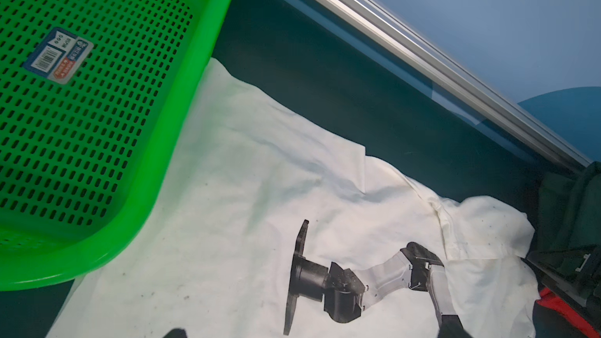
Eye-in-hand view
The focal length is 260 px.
Operator: how much further forward from fingertips to the white cloth seen at (260,171)
Answer in inches.
Robot: Looks like 8.6 inches.
Operator: Distance the end effector must still advance to draw even with the label sticker seen at (60,53)? Answer in inches.
Robot: I'd say 8.6 inches.
Operator: How long is a straight line from the fingertips to the bright green perforated basket seen at (55,157)? Answer in inches.
Robot: Distance is 10.7 inches.
Operator: The label sticker seen at (60,53) is to the right of the end effector, true? (Y/N)
Robot: N
Operator: Operator check: the white cloth seen at (260,171) left or right of TCP?
Robot: Left, as far as I can tell.
